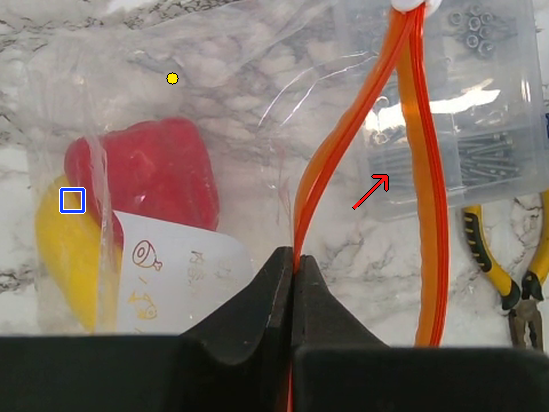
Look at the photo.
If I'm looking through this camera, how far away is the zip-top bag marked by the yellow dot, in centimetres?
Around 32.9 centimetres.
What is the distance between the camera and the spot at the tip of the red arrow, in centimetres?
Around 33.7 centimetres.
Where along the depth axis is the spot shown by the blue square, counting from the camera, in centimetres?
Around 28.4 centimetres.
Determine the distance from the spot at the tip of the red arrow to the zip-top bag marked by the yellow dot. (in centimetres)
Around 17.3 centimetres.
